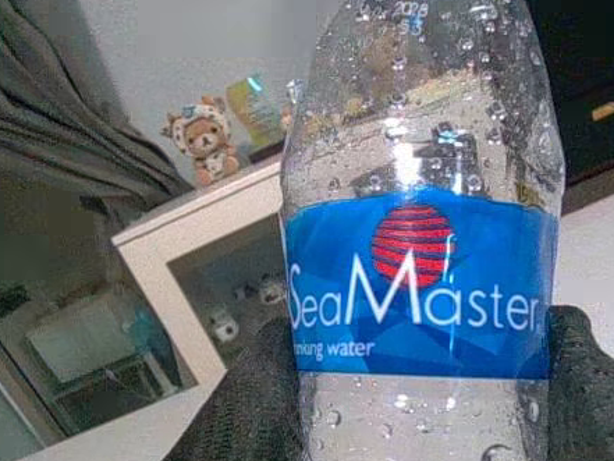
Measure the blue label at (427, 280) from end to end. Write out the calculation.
Physical span ≈ 4.1 cm
Endpoints: (287, 276), (550, 285)
Span in the image = sqrt((550 - 287)^2 + (285 - 276)^2) = 263 px
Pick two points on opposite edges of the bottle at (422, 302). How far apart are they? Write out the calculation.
Physical span ≈ 4.0 cm
Endpoints: (288, 302), (549, 302)
Span in the image = 549 - 288 = 261 px
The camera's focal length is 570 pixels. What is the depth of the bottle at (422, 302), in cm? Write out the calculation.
Distance = focal length * physical span / span in the image = 570 * 4.0 / 261 = 8.7 cm
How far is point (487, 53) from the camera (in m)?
0.09
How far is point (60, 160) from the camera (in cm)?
119.7
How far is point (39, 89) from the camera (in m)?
1.14
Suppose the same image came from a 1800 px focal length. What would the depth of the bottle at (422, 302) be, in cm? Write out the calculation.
Distance = focal length * physical span / span in the image = 1800 * 4.0 / 261 = 27.6 cm
